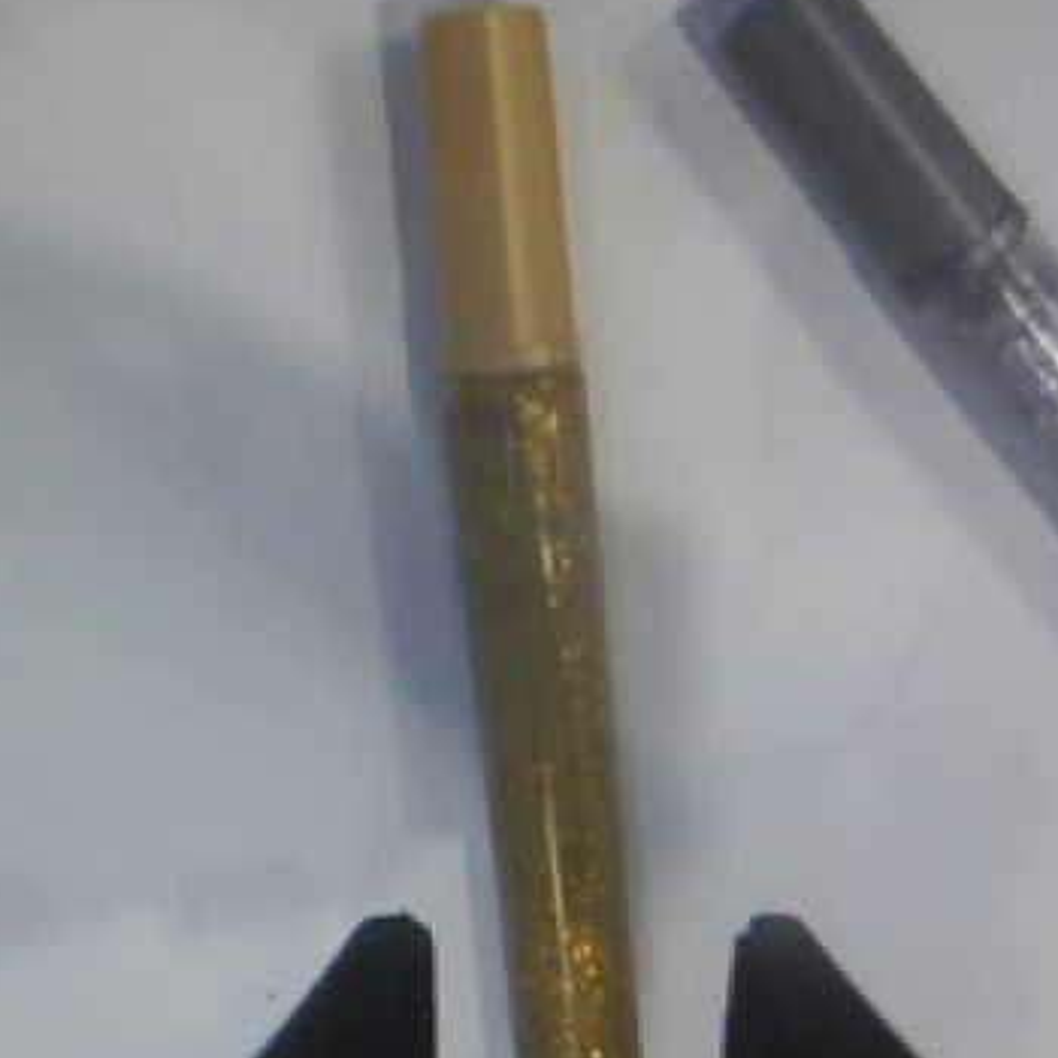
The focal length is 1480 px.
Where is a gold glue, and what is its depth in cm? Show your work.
Pixel: (533, 624)
Edges: (473, 633), (603, 622)
Apparent size = sqrt((603 - 473)^2 + (633 - 622)^2) = 130 px
Actual size: about 1.3 cm
Depth = focal length * actual size / apparent size = 1480 * 1.3 / 130 = 14.8 cm
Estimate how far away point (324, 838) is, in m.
0.16
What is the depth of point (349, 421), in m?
0.15
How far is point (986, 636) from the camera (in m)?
0.16
